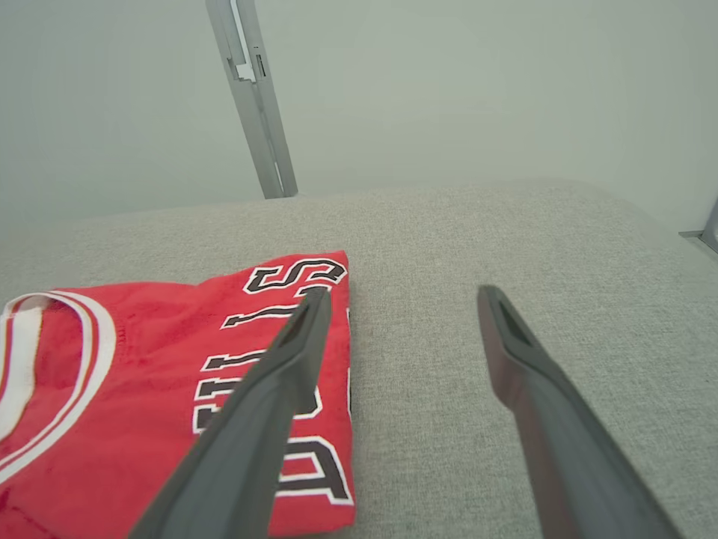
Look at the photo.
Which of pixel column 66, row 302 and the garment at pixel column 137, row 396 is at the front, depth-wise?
The garment at pixel column 137, row 396.
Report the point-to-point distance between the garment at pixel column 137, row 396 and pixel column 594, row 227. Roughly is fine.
38 centimeters.
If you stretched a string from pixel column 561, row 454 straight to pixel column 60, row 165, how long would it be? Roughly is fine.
101 centimeters.
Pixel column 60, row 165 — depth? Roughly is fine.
79 centimeters.
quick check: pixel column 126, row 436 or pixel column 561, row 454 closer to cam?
Pixel column 561, row 454.
